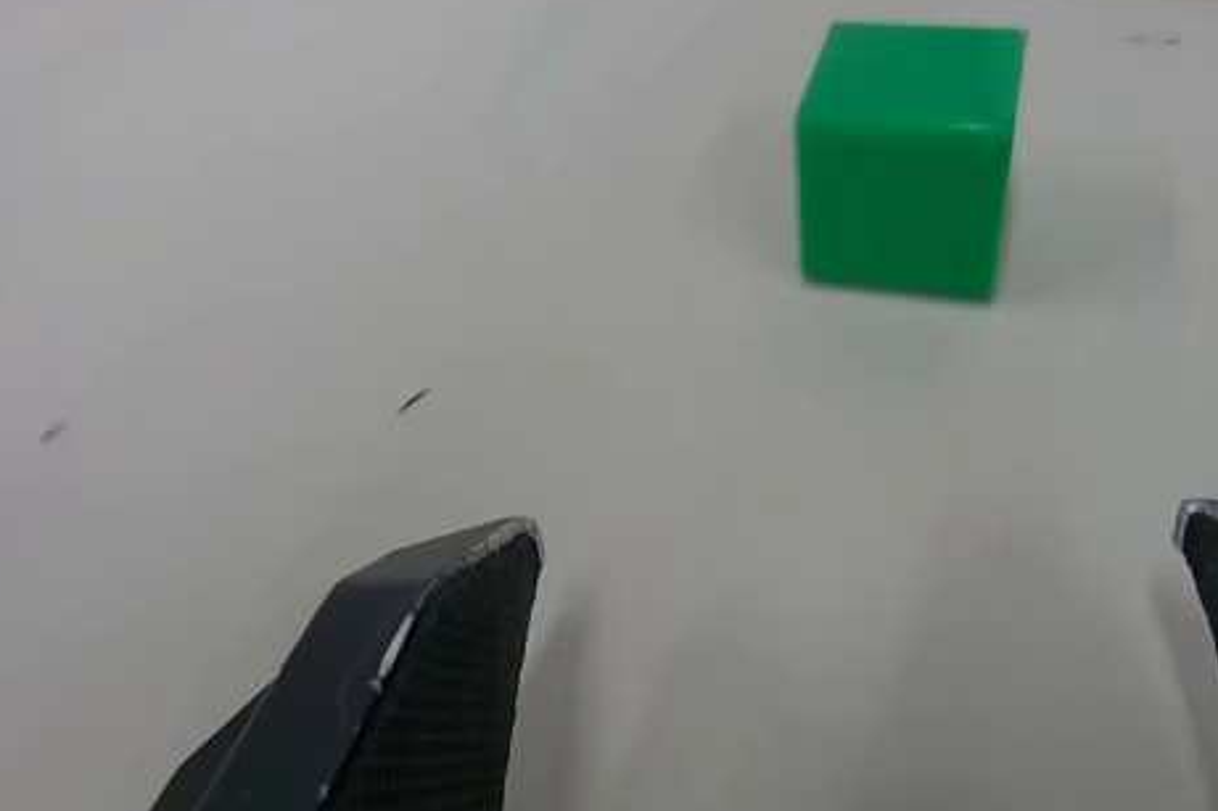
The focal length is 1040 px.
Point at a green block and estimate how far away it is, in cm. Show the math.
Position in the image: (910, 157)
Opposite edges: (887, 291), (917, 25)
Apparent size = √((917 - 887)² + (291 - 25)²) = 268 px
Actual size ≈ 3.9 cm
Depth = focal length · actual size / apparent size = 1040 · 3.9 / 268 = 15.1 cm
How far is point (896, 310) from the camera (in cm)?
15.4
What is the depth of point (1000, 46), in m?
0.15
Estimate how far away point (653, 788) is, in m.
0.10
